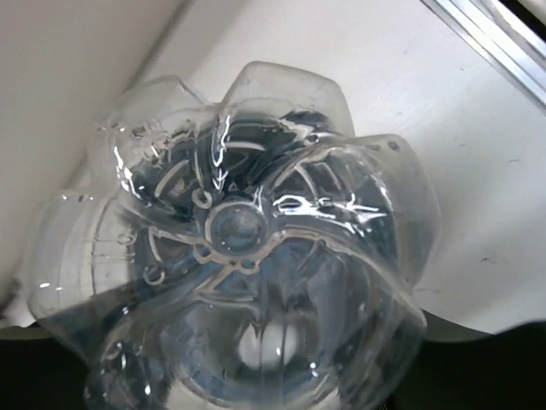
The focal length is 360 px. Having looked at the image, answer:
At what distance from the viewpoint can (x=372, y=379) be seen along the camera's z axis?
0.079 m

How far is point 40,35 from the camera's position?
1.510ft

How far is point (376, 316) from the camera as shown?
0.084 metres

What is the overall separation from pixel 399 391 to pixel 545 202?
1.417ft

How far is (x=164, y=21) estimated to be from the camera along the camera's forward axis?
573mm

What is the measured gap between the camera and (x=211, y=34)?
57.6cm

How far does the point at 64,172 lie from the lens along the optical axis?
69.7 centimetres

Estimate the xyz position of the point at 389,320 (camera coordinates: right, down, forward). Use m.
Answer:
(0.026, 0.026, 0.079)

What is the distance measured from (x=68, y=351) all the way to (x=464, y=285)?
46.8 centimetres

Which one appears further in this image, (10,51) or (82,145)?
(82,145)

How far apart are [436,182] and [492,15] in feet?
0.643

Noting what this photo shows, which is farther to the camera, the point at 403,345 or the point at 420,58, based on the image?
the point at 420,58

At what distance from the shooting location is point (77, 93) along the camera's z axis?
57.1cm

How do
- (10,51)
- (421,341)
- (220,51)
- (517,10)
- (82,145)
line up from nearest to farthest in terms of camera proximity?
(421,341) < (517,10) < (10,51) < (220,51) < (82,145)

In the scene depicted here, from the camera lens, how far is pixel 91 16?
484 millimetres

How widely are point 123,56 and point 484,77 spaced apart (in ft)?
1.671

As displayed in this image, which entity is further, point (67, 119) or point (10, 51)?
point (67, 119)

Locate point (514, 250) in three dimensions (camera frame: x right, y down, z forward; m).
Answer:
(0.277, 0.052, 0.409)

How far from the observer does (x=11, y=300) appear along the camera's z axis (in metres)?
0.931

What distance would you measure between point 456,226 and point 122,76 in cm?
55.5

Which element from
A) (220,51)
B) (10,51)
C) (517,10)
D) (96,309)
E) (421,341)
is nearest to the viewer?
(421,341)

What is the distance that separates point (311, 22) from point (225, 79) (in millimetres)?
155

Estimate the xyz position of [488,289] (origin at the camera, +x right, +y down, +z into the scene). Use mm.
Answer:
(257, 100, 424)
